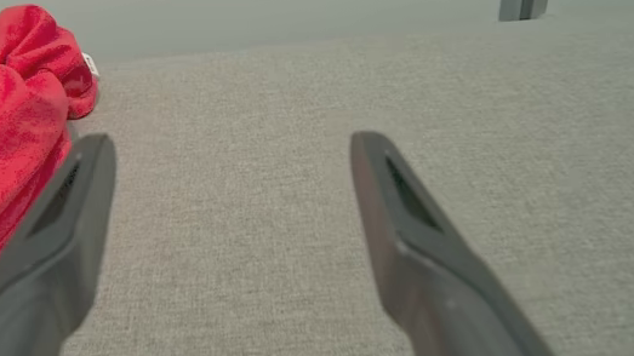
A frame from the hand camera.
Q1. Find the depth of the surface at (x=149, y=85).
(1) 16 inches
(2) 26 inches
A1. (1) 16 inches

Q2. From this vantage point, how far off is the surface at (x=110, y=114)?
(1) 15 inches
(2) 8 inches
A2. (1) 15 inches

Q3. The surface at (x=149, y=85) to the surface at (x=263, y=35), how far?
(1) 14 inches
(2) 34 inches
(3) 9 inches
(4) 22 inches
A3. (1) 14 inches

